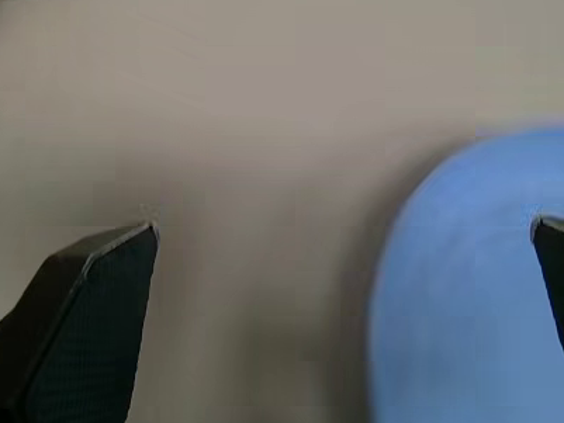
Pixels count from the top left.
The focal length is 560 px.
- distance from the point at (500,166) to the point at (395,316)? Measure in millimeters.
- Straight line: 72 mm.
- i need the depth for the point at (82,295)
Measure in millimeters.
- It's 70 mm away.
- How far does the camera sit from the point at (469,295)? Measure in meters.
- It's about 0.16 m away.
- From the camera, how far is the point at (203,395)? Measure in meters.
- Somewhere near 0.14 m.
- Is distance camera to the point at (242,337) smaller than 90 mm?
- nope
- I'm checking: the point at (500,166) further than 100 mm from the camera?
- yep
